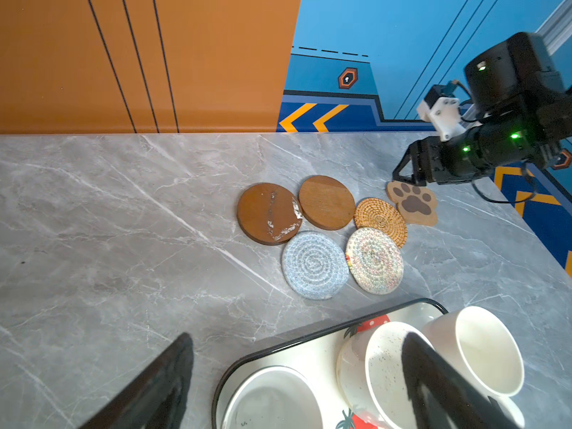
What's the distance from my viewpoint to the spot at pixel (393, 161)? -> Approximately 557 millimeters.
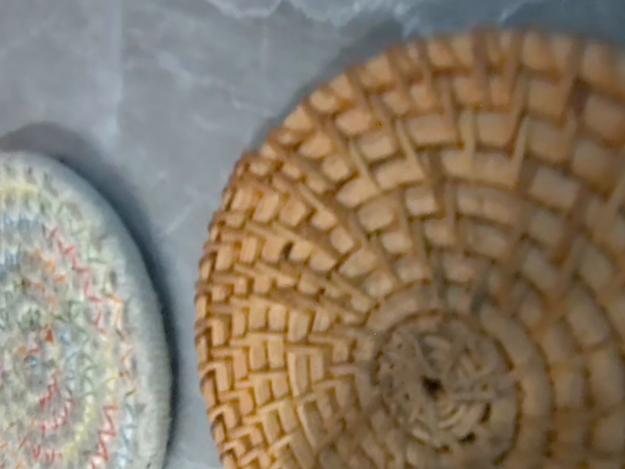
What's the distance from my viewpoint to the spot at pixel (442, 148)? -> Approximately 80 millimeters.
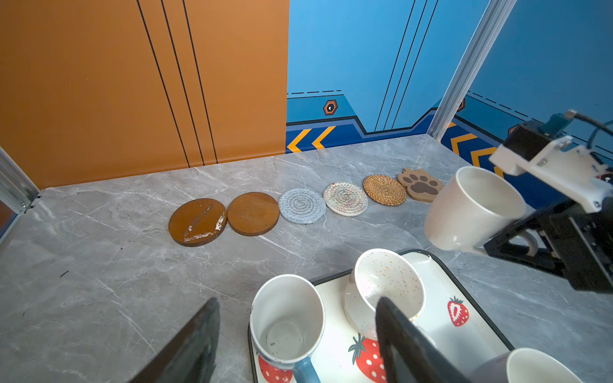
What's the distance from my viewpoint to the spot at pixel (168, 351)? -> Approximately 61 millimeters.
